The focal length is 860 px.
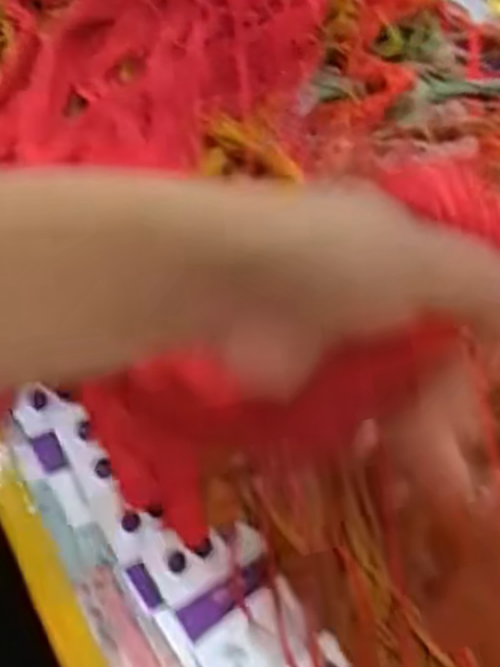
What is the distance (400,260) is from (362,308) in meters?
0.02

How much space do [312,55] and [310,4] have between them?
1.55 inches

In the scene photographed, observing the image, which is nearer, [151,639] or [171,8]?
[151,639]

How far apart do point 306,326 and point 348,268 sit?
0.080 ft

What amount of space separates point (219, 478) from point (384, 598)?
0.303 ft

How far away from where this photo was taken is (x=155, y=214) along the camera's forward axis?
0.27 meters

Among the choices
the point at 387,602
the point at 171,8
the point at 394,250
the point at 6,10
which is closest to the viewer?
the point at 394,250

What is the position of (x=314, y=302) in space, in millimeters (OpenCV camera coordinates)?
(20, -10, 267)

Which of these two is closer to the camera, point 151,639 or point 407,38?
point 151,639

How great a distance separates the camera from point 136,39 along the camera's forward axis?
1.861ft

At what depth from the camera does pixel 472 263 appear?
259 mm

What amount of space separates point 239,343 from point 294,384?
24 mm

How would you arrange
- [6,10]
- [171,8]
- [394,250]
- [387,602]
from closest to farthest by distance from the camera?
[394,250] → [387,602] → [171,8] → [6,10]

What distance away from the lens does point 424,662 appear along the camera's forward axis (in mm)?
369

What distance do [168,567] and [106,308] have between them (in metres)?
0.16

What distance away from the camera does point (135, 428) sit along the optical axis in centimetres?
41.7

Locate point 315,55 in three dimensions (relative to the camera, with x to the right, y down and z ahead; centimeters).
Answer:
(4.5, -19.1, 57.2)

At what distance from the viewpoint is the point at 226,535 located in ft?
1.33

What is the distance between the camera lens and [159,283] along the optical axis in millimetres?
270

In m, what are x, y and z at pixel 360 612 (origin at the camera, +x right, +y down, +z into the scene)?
(0.048, 0.119, 0.381)

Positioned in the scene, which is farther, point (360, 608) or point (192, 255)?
point (360, 608)

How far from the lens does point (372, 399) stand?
30.3cm

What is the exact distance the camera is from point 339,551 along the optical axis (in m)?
0.39
